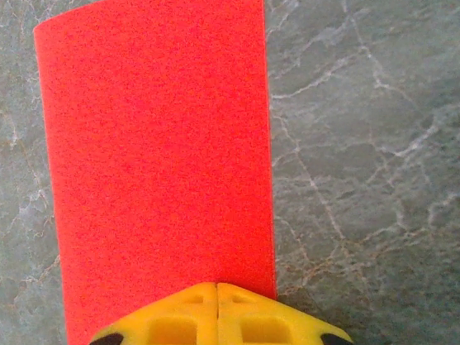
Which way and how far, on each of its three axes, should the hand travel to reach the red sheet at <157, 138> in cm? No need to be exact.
Approximately 2 centimeters left, 5 centimeters up and 1 centimeter forward.
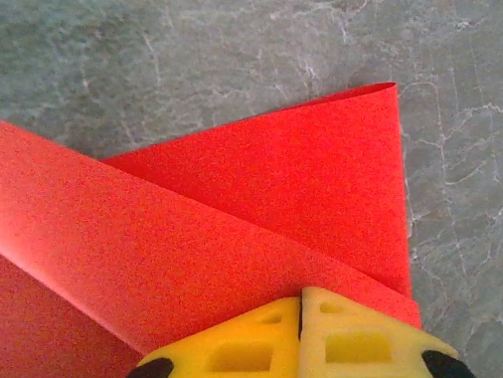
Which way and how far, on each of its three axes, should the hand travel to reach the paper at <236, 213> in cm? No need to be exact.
Approximately 1 centimeter left, 3 centimeters up and 0 centimeters back.
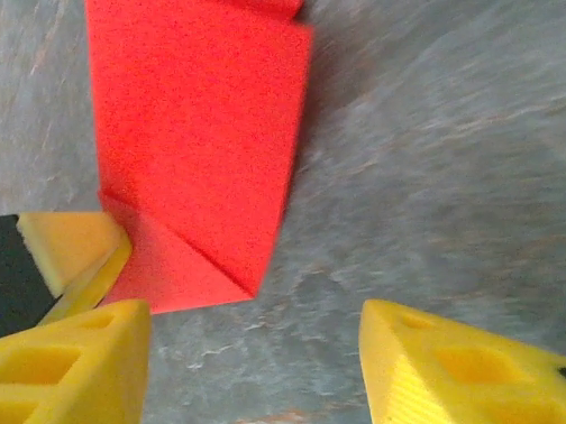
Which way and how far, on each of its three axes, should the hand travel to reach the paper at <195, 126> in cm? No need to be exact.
Approximately 2 centimeters left, 1 centimeter up and 8 centimeters forward.
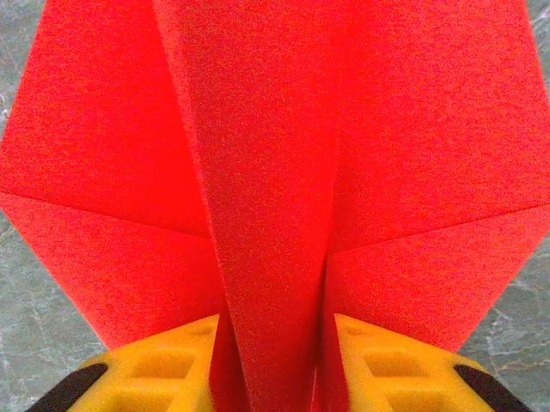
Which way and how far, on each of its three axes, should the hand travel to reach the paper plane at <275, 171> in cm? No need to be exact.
Approximately 0 centimeters left, 5 centimeters up and 1 centimeter back.
